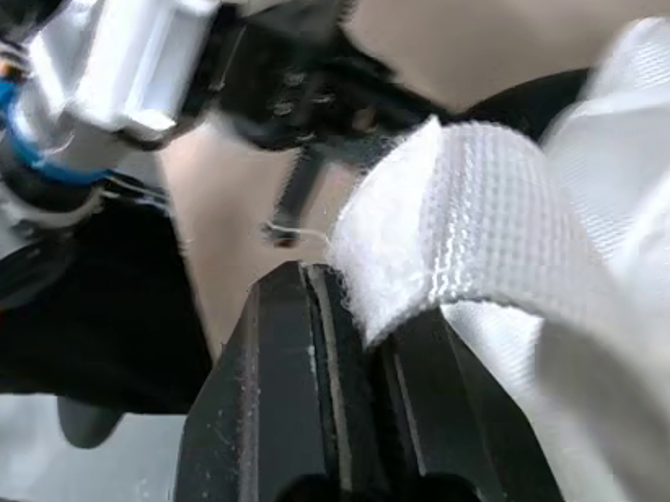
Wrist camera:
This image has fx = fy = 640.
Is the white woven strap at x=471, y=204 less than 3 centimeters away from where the picture was taken? Return a boolean. Answer: false
between point x=10, y=238 and point x=449, y=152 which is further from camera Answer: That would be point x=10, y=238.
So how far away from us is point x=427, y=414 in this picture? Use centimetres. Answer: That's 6.3 centimeters.
How much distance separates the camera from point x=393, y=313? Use centimetres. Answer: About 6.7 centimeters from the camera.
Point x=230, y=361 or point x=274, y=64: which one is farther away from the camera? Answer: Point x=274, y=64 is further away.
Give me the range from the camera to point x=519, y=145. Use centimetres. Answer: It's about 7.2 centimeters away.
